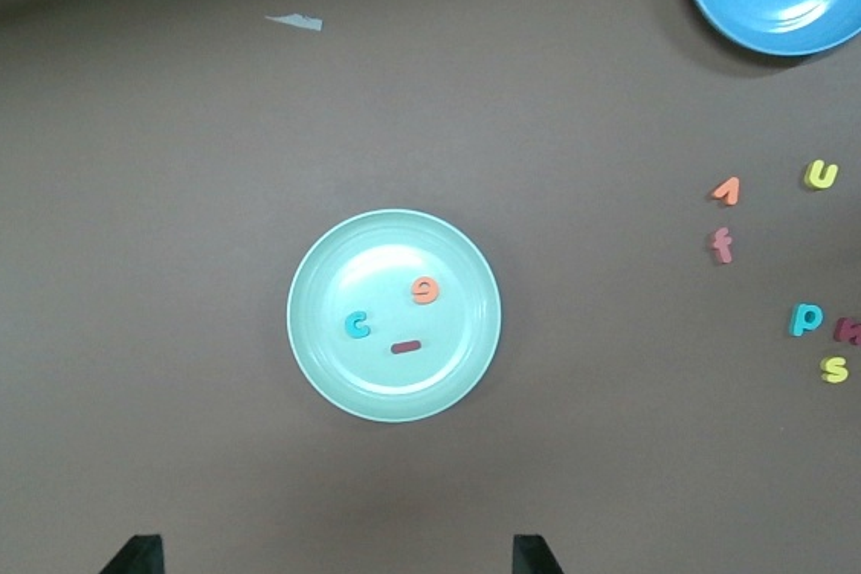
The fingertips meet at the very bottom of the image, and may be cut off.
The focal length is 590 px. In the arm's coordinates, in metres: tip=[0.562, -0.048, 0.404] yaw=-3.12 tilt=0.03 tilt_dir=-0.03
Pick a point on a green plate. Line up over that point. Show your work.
Green plate: pixel (394, 303)
Where the gripper would land: (379, 352)
Gap right in the picture ≈ 0.015 m
Gap up in the picture ≈ 0.047 m
Picture right, in the arm's axes = (cos(yaw), sin(yaw)) = (cos(-3.12), sin(-3.12)) = (-1.000, -0.022)
Picture up, in the arm's axes = (-sin(yaw), cos(yaw)) = (0.022, -1.000)
Move = gap right * picture right + gap up * picture up = 0.015 * (-1.000, -0.022) + 0.047 * (0.022, -1.000) = (-0.014, -0.047) m
New position = tip + move = (0.562, -0.048) + (-0.014, -0.047) = (0.548, -0.095) m
Distance to move = sqrt((-0.014)^2 + (-0.047)^2) = 0.049 m
Already lined up (within 0.02 m)? 0.049 >= 0.02, so no
